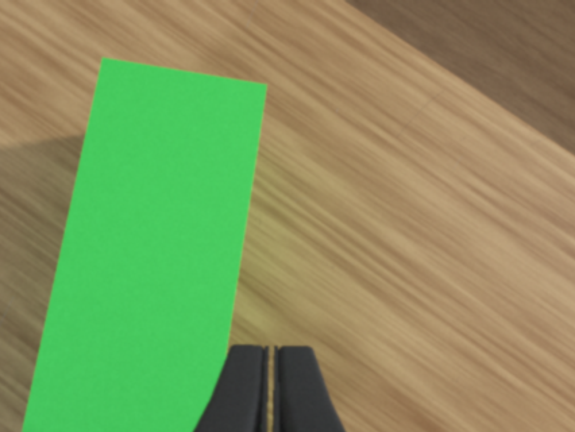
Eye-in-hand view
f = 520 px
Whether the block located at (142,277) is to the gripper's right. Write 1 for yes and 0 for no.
0

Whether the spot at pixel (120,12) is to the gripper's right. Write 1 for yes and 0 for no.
0

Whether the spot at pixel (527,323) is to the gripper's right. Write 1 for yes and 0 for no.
1

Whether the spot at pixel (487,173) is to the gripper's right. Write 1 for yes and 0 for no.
1

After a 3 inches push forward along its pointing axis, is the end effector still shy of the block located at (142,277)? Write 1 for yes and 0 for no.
0

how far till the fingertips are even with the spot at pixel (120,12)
15.0 centimetres.

